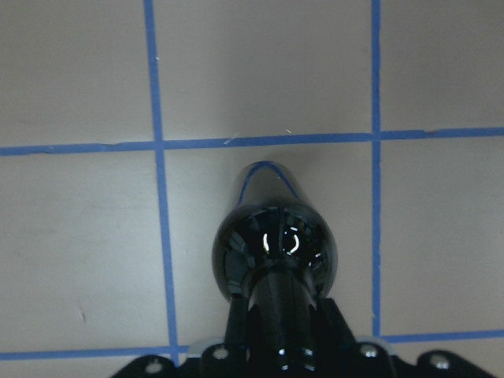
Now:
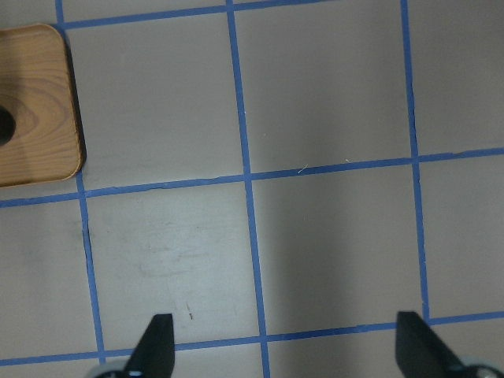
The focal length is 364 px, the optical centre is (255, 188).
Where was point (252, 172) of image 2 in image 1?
[165, 138]
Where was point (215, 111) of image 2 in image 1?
[119, 55]
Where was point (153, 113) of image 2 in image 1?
[36, 52]
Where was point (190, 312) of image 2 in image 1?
[82, 312]
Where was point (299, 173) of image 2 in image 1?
[226, 144]
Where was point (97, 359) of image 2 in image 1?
out of view
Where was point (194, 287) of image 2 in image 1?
[88, 282]
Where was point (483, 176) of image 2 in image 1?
[461, 162]
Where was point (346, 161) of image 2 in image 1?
[288, 132]
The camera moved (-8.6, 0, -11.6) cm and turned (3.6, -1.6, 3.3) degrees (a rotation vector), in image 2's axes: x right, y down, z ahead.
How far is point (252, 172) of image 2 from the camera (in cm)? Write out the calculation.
In image 1: (165, 138)
Lens distortion: small
Corrected for the turn = (165, 138) rotated by (-3.6, 1.6, -3.3) degrees = (174, 166)
Disparity in x = 174 − 252 = -78 px
Pixels from centre = 174 − 255 = -81 px
Depth = (focal length × move right − pixels from centre × move ahead) / disparity = (364 × (-8.6) − (-81) × (-11.6)) / (-78) = (-3130.4 − 939.6) / (-78) = -4070 / (-78) = 52.2 cm
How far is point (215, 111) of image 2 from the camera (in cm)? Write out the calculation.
In image 1: (119, 55)
Lens distortion: small
Corrected for the turn = (119, 55) rotated by (-3.6, 1.6, -3.3) degrees = (126, 89)
Disparity in x = 126 − 215 = -89 px
Pixels from centre = 126 − 255 = -129 px
Depth = (focal length × move right − pixels from centre × move ahead) / disparity = (364 × (-8.6) − (-129) × (-11.6)) / (-89) = (-3130.4 − 1496.4) / (-89) = -4626.8 / (-89) = 52.0 cm
